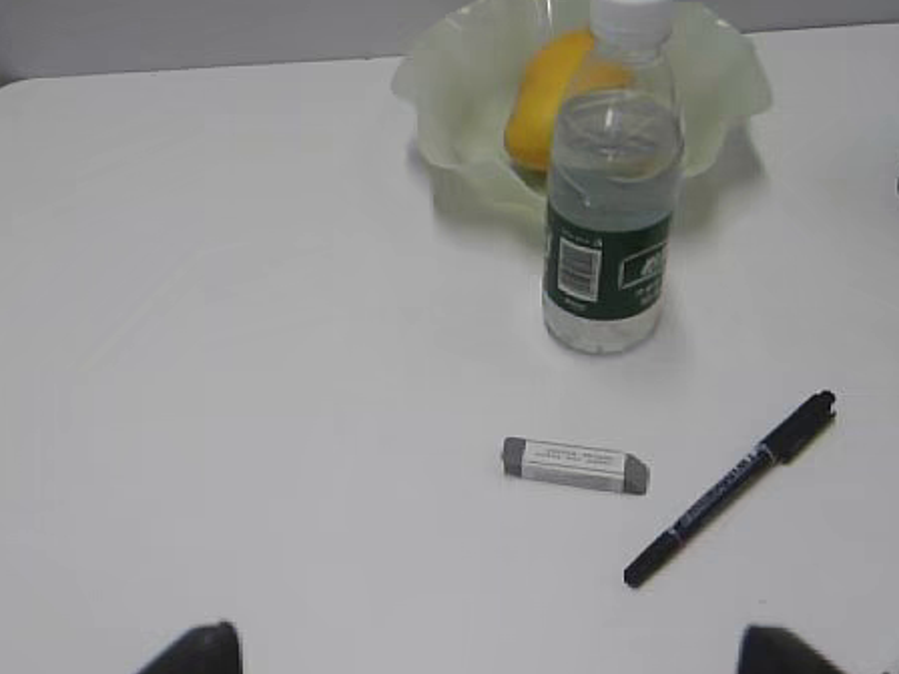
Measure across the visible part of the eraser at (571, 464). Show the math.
Physical size ≈ 6.4 cm
Opposite edges: (502, 455), (647, 475)
Apparent size = √((647 − 502)² + (475 − 455)²) = 146 px
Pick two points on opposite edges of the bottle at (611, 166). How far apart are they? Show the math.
Physical size ≈ 5.5 cm
Opposite edges: (552, 160), (679, 175)
Apparent size = √((679 − 552)² + (175 − 160)²) = 128 px
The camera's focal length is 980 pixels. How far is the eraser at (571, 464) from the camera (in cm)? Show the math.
Depth = focal length × physical size / apparent size = 980 × 6.4 / 146 = 43.0 cm
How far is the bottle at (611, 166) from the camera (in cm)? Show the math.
Depth = focal length × physical size / apparent size = 980 × 5.5 / 128 = 42.1 cm
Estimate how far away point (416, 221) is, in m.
0.57
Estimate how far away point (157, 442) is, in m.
0.47
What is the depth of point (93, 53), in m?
0.68
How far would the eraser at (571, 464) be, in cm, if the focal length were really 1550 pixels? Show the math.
Depth = focal length × physical size / apparent size = 1550 × 6.4 / 146 = 67.9 cm
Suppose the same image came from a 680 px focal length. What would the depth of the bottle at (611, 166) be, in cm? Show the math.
Depth = focal length × physical size / apparent size = 680 × 5.5 / 128 = 29.2 cm
